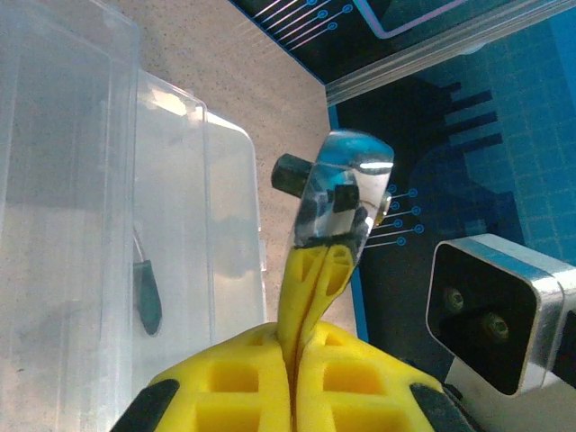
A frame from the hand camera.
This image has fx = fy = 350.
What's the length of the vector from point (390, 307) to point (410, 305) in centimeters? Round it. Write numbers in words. Four centimetres.
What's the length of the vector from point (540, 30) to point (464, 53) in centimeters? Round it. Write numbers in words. Twelve centimetres.
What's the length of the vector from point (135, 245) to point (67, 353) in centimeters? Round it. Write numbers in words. Ten centimetres.
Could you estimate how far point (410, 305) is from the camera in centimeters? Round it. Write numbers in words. Sixty-eight centimetres.
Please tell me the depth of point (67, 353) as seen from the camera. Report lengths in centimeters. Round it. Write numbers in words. Twenty-five centimetres.
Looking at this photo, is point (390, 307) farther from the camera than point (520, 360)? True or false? True.
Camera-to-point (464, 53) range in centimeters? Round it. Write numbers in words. Sixty-seven centimetres.
